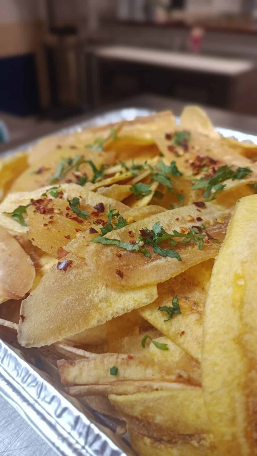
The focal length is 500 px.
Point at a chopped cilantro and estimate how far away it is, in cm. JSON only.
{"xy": [219, 179], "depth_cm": 33.4}
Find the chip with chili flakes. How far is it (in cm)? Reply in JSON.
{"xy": [82, 308], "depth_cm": 26.6}
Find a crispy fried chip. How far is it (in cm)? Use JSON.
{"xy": [157, 263], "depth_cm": 26.9}
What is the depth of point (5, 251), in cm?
30.8
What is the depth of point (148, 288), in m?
0.264
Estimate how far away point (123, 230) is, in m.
0.285
